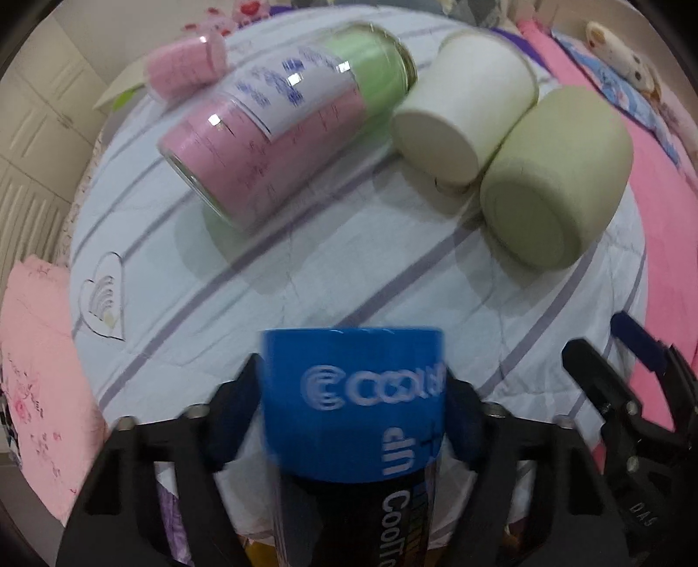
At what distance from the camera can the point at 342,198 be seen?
0.14 metres

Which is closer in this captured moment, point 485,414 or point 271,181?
point 485,414

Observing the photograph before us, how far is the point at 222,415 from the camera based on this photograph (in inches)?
2.80

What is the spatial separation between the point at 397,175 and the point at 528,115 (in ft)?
0.28

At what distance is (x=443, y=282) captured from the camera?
0.410 feet

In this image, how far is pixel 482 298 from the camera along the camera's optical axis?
0.399ft

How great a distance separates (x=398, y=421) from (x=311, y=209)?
113 mm

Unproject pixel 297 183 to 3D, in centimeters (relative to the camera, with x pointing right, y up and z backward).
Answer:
(-2.2, 5.0, -12.4)

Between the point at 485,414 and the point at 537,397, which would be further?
the point at 537,397

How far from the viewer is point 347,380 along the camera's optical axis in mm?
62

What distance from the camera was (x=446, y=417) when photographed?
0.259 feet

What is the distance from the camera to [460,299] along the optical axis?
0.402 ft

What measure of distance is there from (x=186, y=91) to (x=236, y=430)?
0.911 feet

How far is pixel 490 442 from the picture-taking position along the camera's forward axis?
59mm

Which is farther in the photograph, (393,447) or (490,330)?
(490,330)

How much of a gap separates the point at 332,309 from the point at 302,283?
0.064ft

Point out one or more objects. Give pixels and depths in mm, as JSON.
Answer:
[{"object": "striped quilt", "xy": [306, 284], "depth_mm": 129}, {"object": "blue cup", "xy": [351, 401], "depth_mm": 61}]

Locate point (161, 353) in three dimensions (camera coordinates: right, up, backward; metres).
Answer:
(-0.103, -0.038, -0.124)
